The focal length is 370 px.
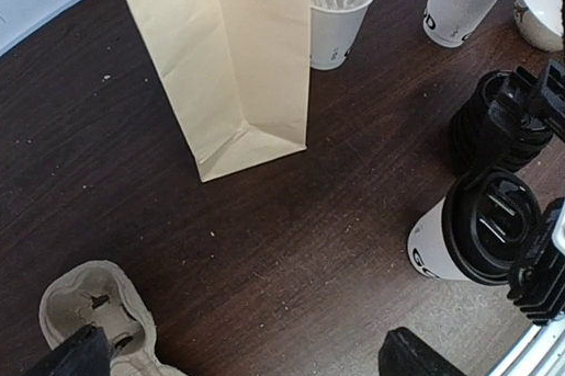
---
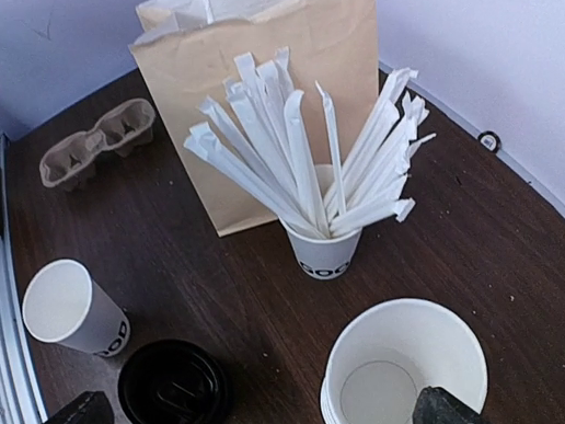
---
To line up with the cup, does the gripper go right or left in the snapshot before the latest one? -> Right.
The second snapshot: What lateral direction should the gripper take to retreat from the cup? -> Right.
